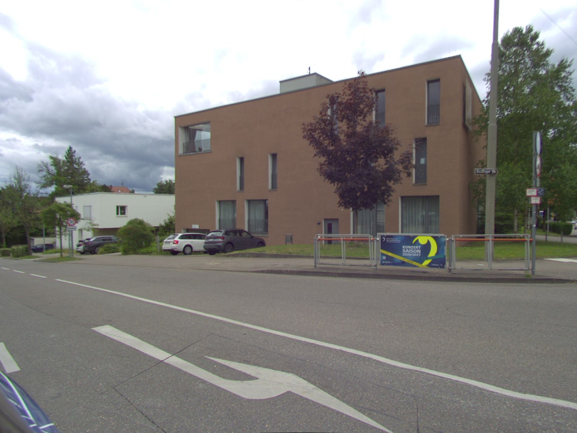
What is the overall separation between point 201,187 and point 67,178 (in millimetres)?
64892

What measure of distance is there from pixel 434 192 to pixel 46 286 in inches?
703

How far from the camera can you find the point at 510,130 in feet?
74.4

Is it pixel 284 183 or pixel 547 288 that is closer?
pixel 547 288

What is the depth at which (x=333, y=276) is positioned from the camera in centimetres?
1074

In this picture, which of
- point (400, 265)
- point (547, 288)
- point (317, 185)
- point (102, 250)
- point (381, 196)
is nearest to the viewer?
point (547, 288)

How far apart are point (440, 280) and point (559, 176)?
13456mm

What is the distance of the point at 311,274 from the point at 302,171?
14.1 m

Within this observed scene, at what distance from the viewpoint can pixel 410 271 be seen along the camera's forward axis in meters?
10.5

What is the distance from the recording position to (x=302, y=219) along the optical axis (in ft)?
80.3

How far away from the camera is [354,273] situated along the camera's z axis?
10471mm

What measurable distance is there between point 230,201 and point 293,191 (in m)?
6.08

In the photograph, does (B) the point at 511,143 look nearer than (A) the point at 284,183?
Yes

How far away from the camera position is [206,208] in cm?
2975

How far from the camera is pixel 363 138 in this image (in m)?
15.3

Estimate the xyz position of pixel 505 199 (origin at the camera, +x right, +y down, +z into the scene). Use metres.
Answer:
(10.92, -0.82, 17.71)

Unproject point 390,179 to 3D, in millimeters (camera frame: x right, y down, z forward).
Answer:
(4500, -1584, 15749)

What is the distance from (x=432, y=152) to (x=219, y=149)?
16.4m

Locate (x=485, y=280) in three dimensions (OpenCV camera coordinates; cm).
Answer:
(500, 158, 894)

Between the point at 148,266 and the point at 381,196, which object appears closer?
the point at 381,196

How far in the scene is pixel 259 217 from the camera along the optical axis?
1080 inches

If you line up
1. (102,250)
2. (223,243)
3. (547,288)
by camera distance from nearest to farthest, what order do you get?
(547,288) < (223,243) < (102,250)

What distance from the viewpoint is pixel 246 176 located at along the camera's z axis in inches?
1073
